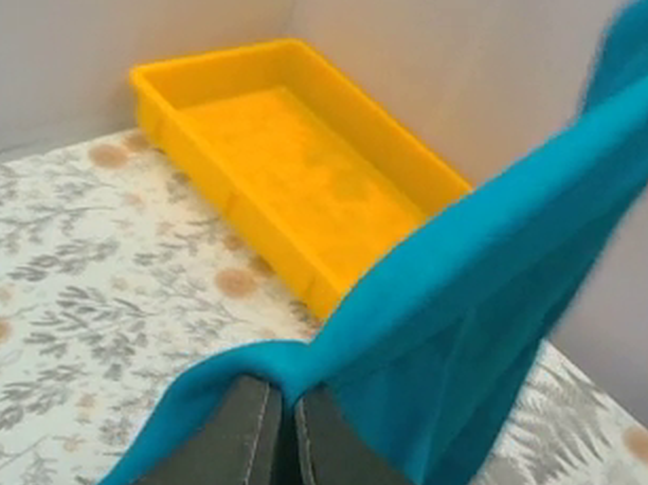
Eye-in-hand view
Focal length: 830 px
**Question:** Assess if the spot at pixel [306, 58] is at a larger distance from the camera than the spot at pixel [433, 373].
**Answer:** Yep.

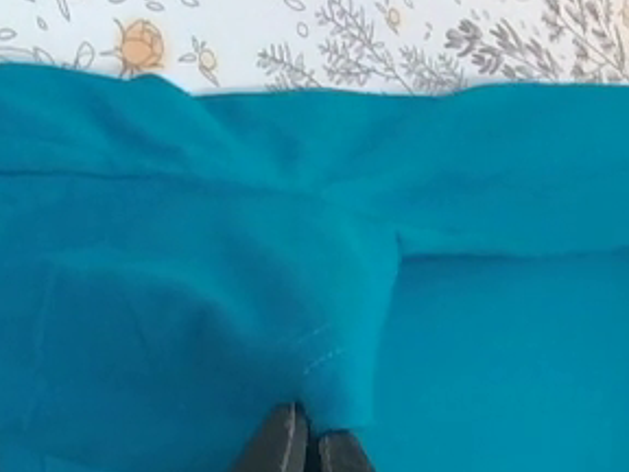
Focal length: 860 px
**Question:** Assess if the spot at pixel [372, 180] is at a larger distance from the camera than the spot at pixel [140, 86].
**Answer:** Yep.

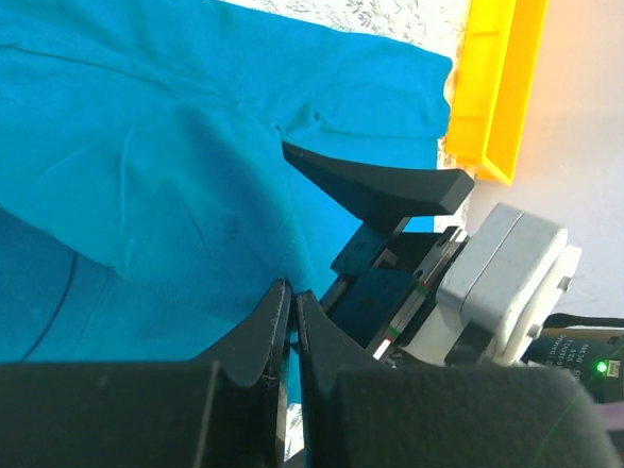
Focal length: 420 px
**Question:** Assess if the spot at pixel [623, 260] is at a larger distance from the camera than the spot at pixel [269, 109].
**Answer:** Yep.

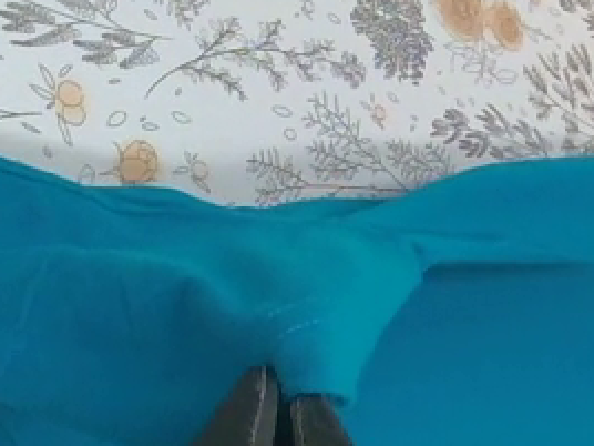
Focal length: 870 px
**Question:** Assess if the spot at pixel [362, 143] is at a larger distance from the camera than the spot at pixel [147, 340].
**Answer:** Yep.

